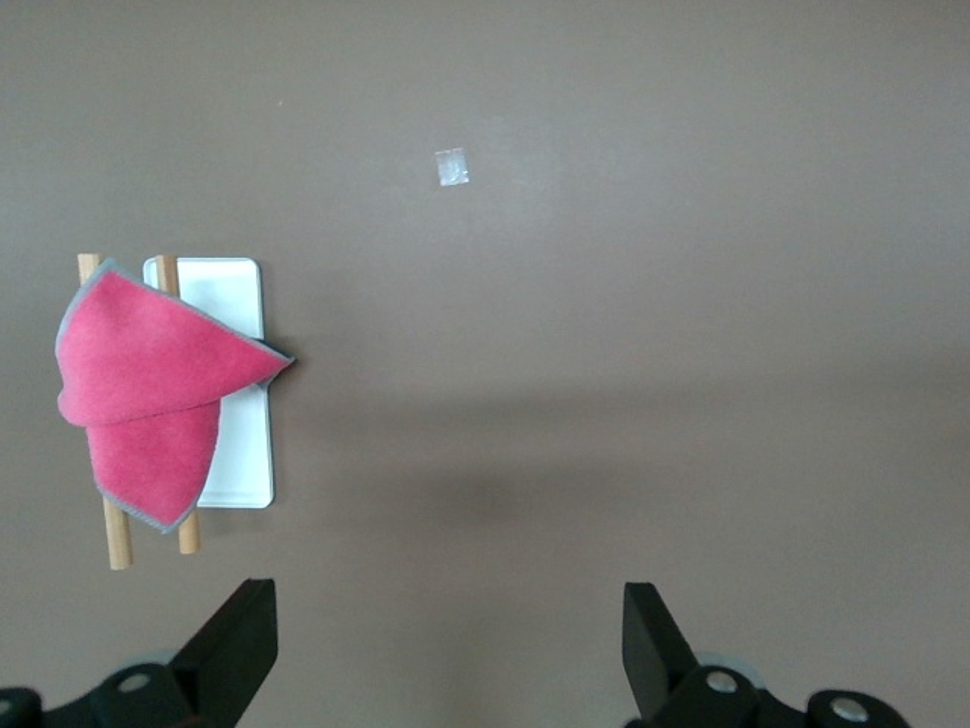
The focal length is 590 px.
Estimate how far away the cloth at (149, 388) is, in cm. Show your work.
True size ~ 15.0 cm
Endpoints: (97, 485), (194, 308)
Apparent size = sqrt((194 - 97)**2 + (485 - 308)**2) = 202 px
Depth = focal length * true size / apparent size = 590 * 15.0 / 202 = 43.8 cm
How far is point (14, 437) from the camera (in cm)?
57.5
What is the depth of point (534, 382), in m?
0.551
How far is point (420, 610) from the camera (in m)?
0.592
